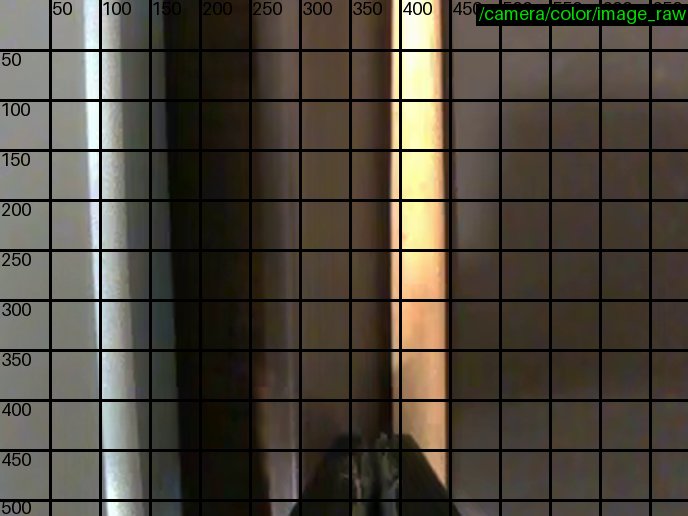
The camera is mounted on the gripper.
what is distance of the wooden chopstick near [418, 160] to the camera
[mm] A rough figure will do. 96 millimetres.
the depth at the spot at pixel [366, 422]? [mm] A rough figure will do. 105 millimetres.
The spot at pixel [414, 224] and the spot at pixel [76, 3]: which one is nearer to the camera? The spot at pixel [76, 3].
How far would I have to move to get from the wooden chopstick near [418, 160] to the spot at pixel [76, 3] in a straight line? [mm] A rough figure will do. 47 millimetres.
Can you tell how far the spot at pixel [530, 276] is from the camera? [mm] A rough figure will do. 94 millimetres.
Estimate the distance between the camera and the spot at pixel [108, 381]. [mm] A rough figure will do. 83 millimetres.
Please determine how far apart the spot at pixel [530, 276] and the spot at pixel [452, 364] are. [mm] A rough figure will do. 17 millimetres.
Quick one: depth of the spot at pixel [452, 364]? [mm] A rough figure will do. 100 millimetres.
